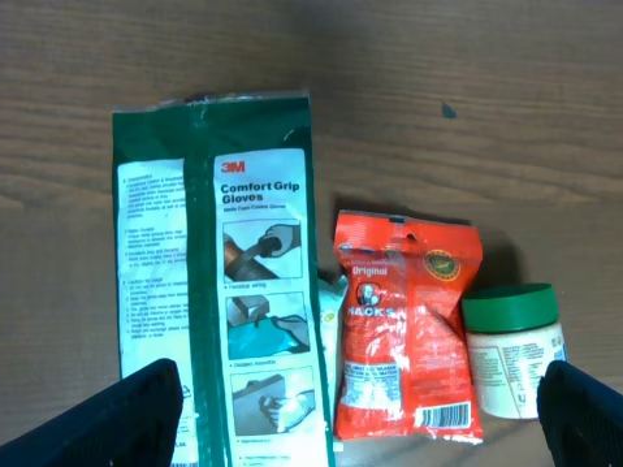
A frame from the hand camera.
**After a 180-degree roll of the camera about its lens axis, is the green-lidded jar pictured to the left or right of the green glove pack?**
Left

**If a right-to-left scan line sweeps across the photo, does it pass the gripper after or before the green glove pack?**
Before

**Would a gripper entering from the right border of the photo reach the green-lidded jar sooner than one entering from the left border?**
Yes

